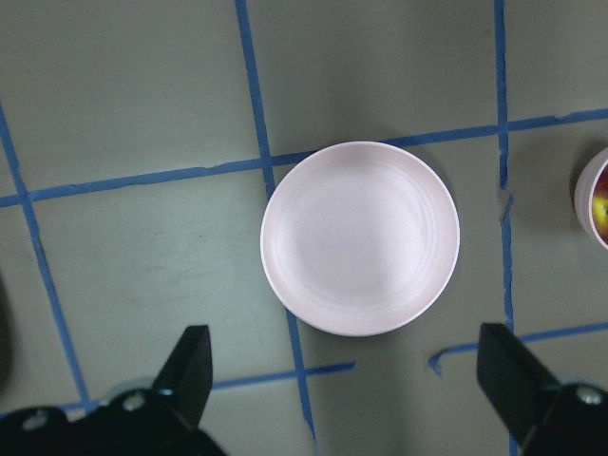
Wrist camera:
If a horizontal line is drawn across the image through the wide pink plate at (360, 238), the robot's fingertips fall below it.
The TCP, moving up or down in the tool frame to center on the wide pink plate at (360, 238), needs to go 0.036 metres down.
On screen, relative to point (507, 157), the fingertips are lower.
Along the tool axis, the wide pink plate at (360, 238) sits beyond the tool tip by 0.296 metres.
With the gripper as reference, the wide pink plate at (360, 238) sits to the right.
